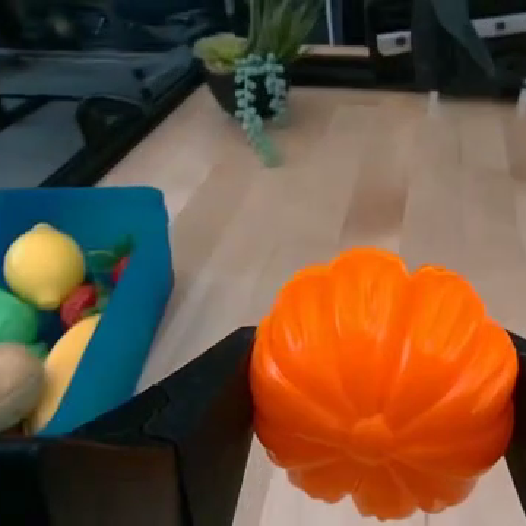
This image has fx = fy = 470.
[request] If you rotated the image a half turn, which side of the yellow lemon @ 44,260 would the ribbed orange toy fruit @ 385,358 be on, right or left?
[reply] left
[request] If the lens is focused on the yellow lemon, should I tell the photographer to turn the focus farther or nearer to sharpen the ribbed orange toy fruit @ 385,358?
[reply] nearer
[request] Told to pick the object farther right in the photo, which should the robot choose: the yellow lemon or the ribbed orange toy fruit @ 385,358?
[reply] the ribbed orange toy fruit
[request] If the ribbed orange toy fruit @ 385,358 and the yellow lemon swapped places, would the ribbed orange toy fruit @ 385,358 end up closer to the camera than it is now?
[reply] no
